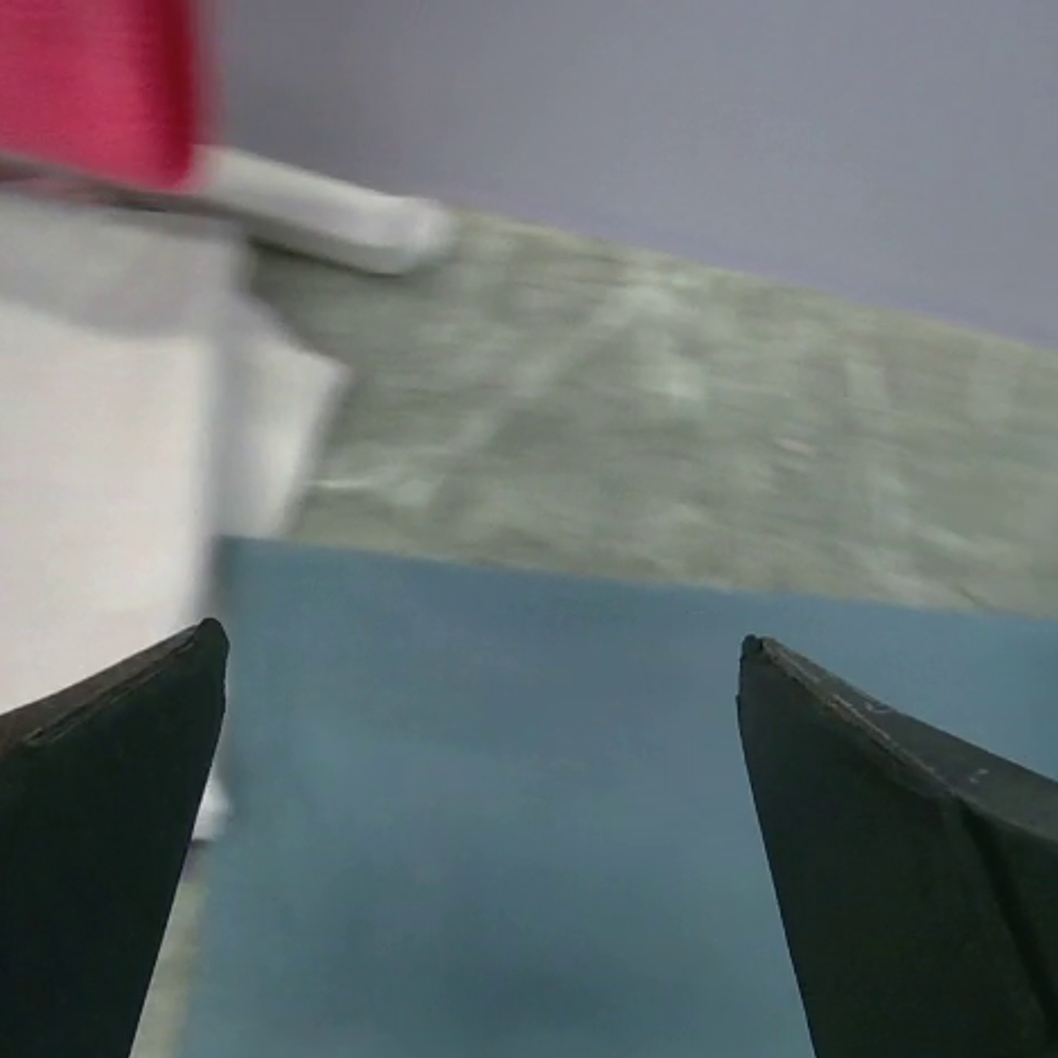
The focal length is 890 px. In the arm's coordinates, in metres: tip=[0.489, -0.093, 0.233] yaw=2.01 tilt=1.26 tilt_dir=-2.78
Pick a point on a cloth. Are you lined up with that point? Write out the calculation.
Cloth: at (19, 366)
Where the gripper would land, going straight down: (372, 782)
Offset right in the picture ≈ -0.130 m
Offset up in the picture ≈ 0.119 m
Picture right, in the arm's axes = (cos(yaw), sin(yaw)) = (cos(2.01), sin(2.01)) = (-0.425, 0.905)
Picture up, in the arm's axes = (-sin(yaw), cos(yaw)) = (-0.905, -0.425)
Move = offset right × picture right + offset up × picture up = -0.130 × (-0.425, 0.905) + 0.119 × (-0.905, -0.425) = (-0.052, -0.168) m
Target = tip + move = (0.489, -0.093) + (-0.052, -0.168) = (0.437, -0.261) m
Length of the move = √((-0.052)² + (-0.168)²) = 0.176 m
Lined up (within 0.02 m)? 0.176 ≥ 0.02, so no
